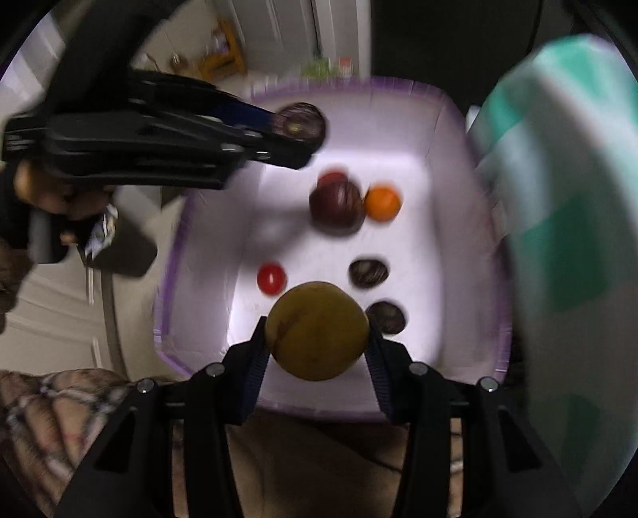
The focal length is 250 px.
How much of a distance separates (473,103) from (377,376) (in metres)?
0.673

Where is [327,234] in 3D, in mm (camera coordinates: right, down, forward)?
(10, -30, 272)

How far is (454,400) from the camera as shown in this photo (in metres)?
0.061

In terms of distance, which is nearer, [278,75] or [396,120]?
[396,120]

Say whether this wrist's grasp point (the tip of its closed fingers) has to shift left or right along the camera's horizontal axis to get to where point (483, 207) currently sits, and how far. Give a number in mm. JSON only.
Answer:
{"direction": "right", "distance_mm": 118}

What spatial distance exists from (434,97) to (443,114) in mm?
22

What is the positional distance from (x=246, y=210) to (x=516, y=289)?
0.279 meters

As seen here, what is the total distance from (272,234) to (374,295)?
134 mm

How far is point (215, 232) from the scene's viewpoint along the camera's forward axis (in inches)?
9.02

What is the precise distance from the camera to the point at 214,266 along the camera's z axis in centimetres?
22.9

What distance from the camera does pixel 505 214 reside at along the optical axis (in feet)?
0.389

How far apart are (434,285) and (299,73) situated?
1.039m

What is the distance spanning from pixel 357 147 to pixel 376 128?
41 mm

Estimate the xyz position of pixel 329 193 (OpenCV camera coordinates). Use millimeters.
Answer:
(11, -66, 232)

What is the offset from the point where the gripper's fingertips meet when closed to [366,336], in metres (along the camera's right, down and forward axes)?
(0.021, -0.003, -0.023)

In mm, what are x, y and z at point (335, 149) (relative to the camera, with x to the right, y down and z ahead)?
(23, -155, 314)

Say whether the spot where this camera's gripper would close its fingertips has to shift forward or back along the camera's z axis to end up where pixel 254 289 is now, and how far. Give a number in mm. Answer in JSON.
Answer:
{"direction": "forward", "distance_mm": 132}

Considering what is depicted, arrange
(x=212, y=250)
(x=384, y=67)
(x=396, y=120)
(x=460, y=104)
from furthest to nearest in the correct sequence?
1. (x=384, y=67)
2. (x=460, y=104)
3. (x=396, y=120)
4. (x=212, y=250)

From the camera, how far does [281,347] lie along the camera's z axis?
0.330 ft

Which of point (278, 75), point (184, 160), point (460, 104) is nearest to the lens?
point (184, 160)

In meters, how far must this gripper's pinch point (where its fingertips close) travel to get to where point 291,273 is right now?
0.138

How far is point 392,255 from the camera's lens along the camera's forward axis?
0.835 feet

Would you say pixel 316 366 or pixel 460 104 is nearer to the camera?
pixel 316 366

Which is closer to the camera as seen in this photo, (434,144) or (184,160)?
(184,160)

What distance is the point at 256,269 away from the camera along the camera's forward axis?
269 mm

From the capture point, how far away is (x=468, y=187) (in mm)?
167

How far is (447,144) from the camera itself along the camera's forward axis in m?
0.207
